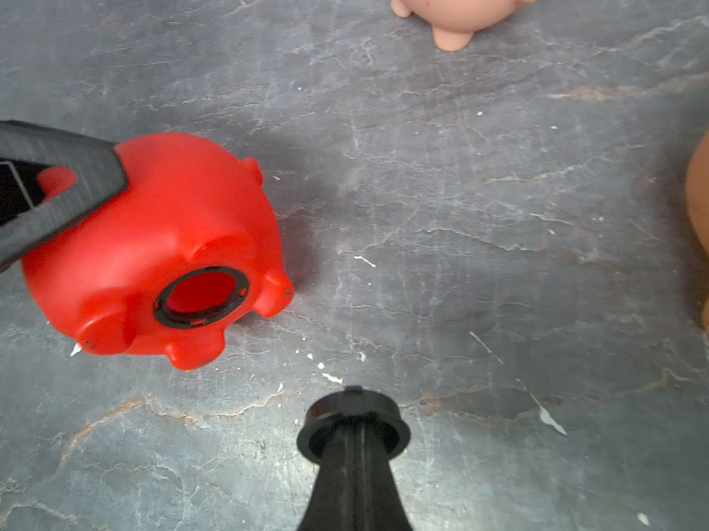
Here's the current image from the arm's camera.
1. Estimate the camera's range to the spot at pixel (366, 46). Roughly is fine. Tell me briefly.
The depth is 23 cm.
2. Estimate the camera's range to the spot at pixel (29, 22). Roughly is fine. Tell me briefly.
The depth is 31 cm.
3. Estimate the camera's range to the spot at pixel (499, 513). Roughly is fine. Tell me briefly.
The depth is 16 cm.
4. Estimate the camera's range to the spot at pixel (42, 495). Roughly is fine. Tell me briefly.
The depth is 21 cm.
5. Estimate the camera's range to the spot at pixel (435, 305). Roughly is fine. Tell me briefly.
The depth is 19 cm.
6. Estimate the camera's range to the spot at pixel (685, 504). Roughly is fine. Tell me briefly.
The depth is 15 cm.
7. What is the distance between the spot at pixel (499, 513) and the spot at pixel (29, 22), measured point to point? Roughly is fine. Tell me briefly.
Around 58 cm.
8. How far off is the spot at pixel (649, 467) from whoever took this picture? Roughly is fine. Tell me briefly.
The spot at pixel (649, 467) sits about 15 cm away.
